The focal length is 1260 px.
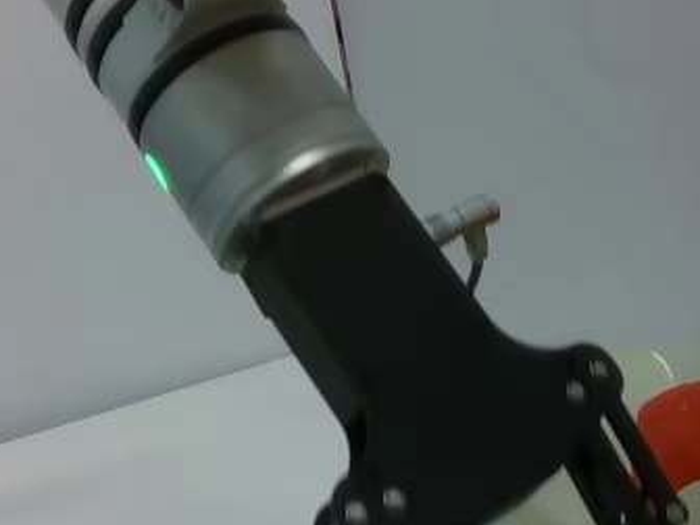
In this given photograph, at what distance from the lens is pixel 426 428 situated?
0.987ft

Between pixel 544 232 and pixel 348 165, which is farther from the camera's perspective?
pixel 544 232

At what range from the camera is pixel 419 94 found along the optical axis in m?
0.91

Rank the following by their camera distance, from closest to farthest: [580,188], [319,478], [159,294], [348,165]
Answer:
[348,165]
[319,478]
[580,188]
[159,294]

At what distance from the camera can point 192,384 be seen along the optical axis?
95.3 cm

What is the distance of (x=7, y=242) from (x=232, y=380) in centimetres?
18.7

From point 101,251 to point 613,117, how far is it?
38.4 cm

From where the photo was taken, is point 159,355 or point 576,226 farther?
point 159,355

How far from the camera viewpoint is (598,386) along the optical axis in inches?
12.62

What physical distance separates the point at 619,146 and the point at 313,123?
0.46 meters

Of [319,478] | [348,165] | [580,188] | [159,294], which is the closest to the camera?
[348,165]

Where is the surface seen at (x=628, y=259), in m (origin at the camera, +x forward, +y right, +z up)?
(0.759, 0.168, 0.002)

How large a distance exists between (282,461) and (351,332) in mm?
428

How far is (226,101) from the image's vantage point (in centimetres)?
32.1

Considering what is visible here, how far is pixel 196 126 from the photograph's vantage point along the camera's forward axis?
0.32 m

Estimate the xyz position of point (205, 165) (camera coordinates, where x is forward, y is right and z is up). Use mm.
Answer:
(322, -37, 25)

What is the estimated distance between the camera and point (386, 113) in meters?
0.95

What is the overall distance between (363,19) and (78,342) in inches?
12.55

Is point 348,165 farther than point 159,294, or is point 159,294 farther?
point 159,294

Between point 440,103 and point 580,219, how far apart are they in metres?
0.15

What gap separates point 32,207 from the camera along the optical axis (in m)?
0.89

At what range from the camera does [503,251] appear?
34.17 inches

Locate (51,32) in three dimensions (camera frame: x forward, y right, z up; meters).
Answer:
(0.886, -0.207, 0.159)
